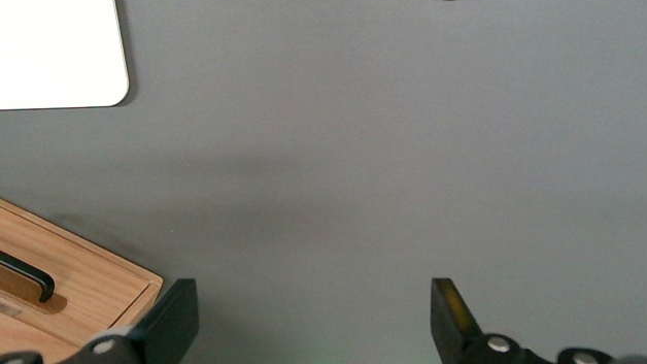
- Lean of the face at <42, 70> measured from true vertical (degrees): 90
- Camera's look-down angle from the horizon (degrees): 70
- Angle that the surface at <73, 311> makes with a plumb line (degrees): 6
